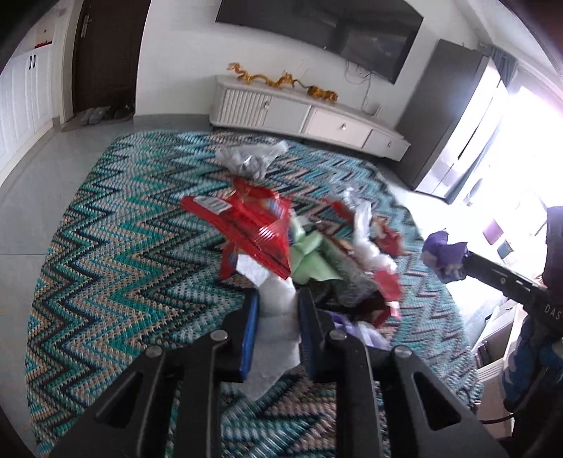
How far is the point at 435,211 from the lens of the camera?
1.801 meters

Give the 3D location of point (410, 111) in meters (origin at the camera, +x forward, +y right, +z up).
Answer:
(1.671, 1.371, 1.312)

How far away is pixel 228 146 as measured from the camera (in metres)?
0.354

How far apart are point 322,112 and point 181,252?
150.6 cm

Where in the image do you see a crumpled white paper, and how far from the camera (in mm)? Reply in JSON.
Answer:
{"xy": [274, 338], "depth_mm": 108}

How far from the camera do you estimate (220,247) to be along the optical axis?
222 mm

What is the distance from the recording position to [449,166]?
5.429 feet

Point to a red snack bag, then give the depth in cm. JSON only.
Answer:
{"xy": [253, 229], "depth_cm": 12.8}

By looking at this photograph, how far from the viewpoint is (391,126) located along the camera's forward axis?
6.125ft

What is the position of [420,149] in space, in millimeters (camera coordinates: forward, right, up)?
(1662, 1390, 863)

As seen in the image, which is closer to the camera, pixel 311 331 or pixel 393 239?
pixel 311 331

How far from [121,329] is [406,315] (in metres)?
0.314

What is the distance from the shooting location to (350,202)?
303mm

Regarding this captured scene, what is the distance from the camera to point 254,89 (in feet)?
3.566

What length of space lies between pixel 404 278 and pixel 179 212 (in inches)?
12.42

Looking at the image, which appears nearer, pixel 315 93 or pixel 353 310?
pixel 353 310

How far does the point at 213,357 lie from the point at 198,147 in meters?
0.347

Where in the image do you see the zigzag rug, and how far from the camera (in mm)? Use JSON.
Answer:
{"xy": [123, 246], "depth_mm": 184}

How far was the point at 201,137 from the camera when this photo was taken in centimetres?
34.9

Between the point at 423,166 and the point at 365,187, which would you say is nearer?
the point at 365,187
